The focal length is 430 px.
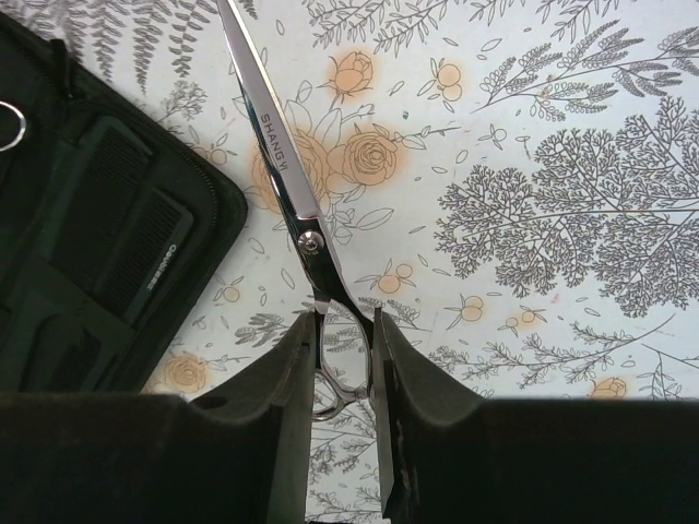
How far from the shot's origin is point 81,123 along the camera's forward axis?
209mm

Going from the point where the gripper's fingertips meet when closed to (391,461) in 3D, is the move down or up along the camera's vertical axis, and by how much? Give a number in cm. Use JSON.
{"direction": "down", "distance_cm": 2.2}

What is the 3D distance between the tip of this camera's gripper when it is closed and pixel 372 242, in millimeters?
84

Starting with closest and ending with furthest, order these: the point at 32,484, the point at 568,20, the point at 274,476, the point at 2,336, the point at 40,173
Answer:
the point at 32,484 → the point at 274,476 → the point at 568,20 → the point at 40,173 → the point at 2,336

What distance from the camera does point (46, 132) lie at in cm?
21.4

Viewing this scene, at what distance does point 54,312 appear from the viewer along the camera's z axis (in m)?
0.242

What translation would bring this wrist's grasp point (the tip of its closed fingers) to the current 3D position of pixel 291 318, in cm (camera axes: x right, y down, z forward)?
(-3.2, 1.0, 9.5)

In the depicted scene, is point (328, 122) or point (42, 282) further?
point (42, 282)

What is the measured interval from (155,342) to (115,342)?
0.024 metres

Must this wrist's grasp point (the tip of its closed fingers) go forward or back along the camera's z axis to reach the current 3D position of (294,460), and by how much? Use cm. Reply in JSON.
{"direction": "back", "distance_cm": 5.9}

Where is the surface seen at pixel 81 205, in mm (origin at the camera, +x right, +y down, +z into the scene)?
(-139, -32, 221)

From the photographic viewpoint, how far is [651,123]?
0.195m

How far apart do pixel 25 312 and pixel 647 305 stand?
34.4 centimetres

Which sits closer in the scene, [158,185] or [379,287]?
[158,185]

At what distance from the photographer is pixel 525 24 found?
187 mm

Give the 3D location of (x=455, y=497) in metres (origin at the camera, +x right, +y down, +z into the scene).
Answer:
(0.013, 0.028, 0.051)

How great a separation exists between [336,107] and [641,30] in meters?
0.137

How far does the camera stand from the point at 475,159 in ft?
0.681

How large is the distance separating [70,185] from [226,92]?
0.095 metres

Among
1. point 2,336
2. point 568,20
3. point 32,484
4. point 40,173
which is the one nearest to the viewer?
point 32,484

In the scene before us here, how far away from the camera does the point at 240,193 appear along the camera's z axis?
20.6cm

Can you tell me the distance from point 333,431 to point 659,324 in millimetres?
193

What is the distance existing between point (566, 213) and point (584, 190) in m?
0.013

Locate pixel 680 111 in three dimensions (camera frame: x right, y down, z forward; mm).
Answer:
(150, -70, 192)

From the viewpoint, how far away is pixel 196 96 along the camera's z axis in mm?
211

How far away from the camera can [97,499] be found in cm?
3.0

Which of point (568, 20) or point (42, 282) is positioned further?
point (42, 282)
